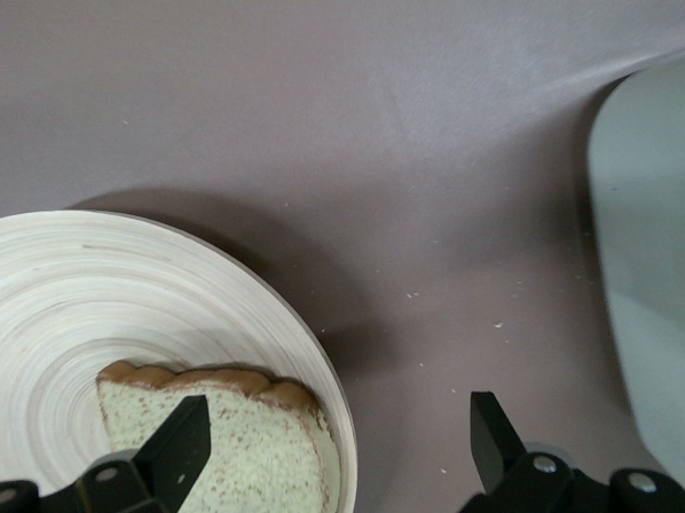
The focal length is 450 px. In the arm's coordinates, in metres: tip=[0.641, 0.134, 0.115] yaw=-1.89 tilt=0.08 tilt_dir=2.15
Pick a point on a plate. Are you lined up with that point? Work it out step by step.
Plate: at (103, 289)
Where the gripper would land: (359, 303)
Gap right in the image ≈ -0.147 m
Gap up in the image ≈ 0.017 m
Image right, in the arm's axes = (cos(yaw), sin(yaw)) = (cos(-1.89), sin(-1.89)) = (-0.314, -0.949)
Image up, in the arm's axes = (-sin(yaw), cos(yaw)) = (0.949, -0.314)
Move = gap right × image right + gap up × image up = -0.147 × (-0.314, -0.949) + 0.017 × (0.949, -0.314) = (0.062, 0.134) m
Target = tip + move = (0.641, 0.134) + (0.062, 0.134) = (0.703, 0.268) m
Length of the move = √(0.062² + 0.134²) = 0.148 m
Lined up (within 0.02 m)? 0.148 ≥ 0.02, so no
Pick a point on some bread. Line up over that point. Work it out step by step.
Bread: at (273, 462)
Where the gripper would land: (359, 303)
Gap right in the image ≈ -0.047 m
Gap up in the image ≈ -0.077 m
Image right, in the arm's axes = (cos(yaw), sin(yaw)) = (cos(-1.89), sin(-1.89)) = (-0.314, -0.949)
Image up, in the arm's axes = (-sin(yaw), cos(yaw)) = (0.949, -0.314)
Move = gap right × image right + gap up × image up = -0.047 × (-0.314, -0.949) + (-0.077) × (0.949, -0.314) = (-0.058, 0.069) m
Target = tip + move = (0.641, 0.134) + (-0.058, 0.069) = (0.583, 0.203) m
Length of the move = √((-0.058)² + 0.069²) = 0.090 m
Lined up to begin with (within 0.02 m)? 0.090 ≥ 0.02, so no
